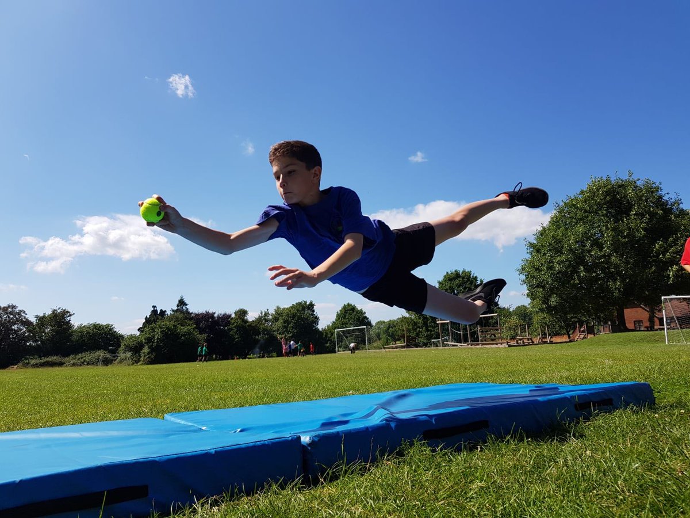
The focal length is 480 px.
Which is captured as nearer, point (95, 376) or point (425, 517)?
point (425, 517)

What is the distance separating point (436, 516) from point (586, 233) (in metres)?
32.4

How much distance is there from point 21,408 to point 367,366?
9536 mm

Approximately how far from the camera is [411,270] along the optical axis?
4.73 m

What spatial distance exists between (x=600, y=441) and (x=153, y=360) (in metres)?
39.5

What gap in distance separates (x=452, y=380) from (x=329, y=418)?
226 inches

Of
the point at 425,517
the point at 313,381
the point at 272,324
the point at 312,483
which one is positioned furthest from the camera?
the point at 272,324

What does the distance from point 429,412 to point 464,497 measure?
1046 mm

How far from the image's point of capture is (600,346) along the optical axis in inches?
870

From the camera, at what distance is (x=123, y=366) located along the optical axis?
30.6m

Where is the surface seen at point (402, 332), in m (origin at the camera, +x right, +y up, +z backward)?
(7.97, -10.21, -67.12)

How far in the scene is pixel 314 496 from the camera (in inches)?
85.3

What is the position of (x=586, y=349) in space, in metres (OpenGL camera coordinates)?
(9.68, -3.64, -19.34)

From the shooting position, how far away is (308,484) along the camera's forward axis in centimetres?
245

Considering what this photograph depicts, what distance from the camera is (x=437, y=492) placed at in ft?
6.89

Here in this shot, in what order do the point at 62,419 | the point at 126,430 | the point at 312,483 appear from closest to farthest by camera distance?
1. the point at 312,483
2. the point at 126,430
3. the point at 62,419

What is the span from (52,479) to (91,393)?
877 centimetres

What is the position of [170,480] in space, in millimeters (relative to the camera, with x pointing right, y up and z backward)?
(-772, -978, -2131)

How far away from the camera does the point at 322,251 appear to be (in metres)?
4.15

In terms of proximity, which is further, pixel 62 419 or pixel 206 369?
pixel 206 369

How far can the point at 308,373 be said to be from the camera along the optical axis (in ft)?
41.4

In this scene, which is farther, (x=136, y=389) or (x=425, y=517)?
(x=136, y=389)

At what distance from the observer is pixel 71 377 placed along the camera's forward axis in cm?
1653
